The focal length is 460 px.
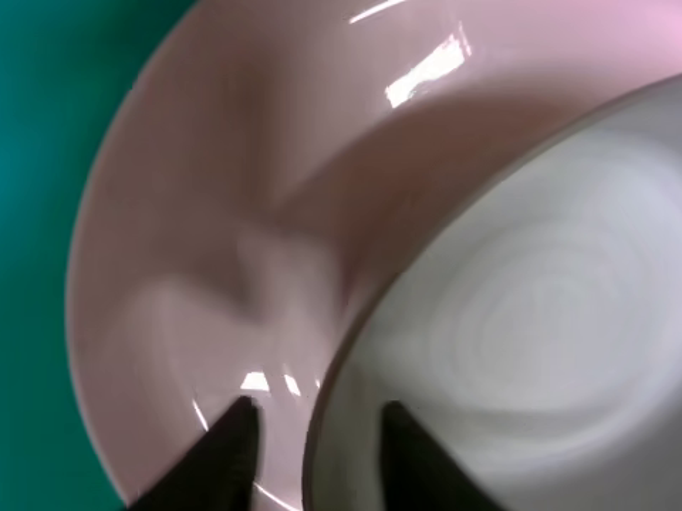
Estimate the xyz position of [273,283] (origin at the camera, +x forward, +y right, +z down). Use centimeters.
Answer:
(10.3, -1.5, 0.6)

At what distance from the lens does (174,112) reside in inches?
3.55

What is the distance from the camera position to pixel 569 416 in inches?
4.75

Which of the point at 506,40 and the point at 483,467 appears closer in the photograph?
the point at 506,40

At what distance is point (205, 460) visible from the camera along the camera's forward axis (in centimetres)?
6.5

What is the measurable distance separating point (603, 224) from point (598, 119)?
0.93 inches

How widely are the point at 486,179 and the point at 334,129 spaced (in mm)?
34

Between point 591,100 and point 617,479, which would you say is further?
point 617,479

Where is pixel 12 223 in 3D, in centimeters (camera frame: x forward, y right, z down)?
(10.1, -7.5, -0.7)

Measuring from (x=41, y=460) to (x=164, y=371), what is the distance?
0.186 feet

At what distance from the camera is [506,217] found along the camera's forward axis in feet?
0.330

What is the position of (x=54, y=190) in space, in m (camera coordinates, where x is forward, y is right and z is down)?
(0.100, -0.064, -0.014)

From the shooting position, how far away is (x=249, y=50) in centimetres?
8.7

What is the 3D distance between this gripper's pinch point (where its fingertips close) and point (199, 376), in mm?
33

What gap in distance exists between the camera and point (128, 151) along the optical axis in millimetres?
93

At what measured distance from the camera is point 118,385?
0.097 m

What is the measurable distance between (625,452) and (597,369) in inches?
1.01

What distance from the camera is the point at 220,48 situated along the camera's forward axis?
0.286 feet

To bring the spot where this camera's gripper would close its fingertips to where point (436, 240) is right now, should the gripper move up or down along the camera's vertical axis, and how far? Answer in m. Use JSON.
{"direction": "up", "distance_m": 0.037}

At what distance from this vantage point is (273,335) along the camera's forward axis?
10.8 cm

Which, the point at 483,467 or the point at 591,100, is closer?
the point at 591,100

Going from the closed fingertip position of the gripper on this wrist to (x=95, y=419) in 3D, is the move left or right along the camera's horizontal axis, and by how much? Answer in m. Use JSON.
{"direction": "left", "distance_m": 0.047}

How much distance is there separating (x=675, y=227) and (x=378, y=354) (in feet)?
0.236

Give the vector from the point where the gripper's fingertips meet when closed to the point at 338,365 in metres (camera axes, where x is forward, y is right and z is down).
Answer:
(0.013, 0.005, -0.008)

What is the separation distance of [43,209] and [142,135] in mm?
32
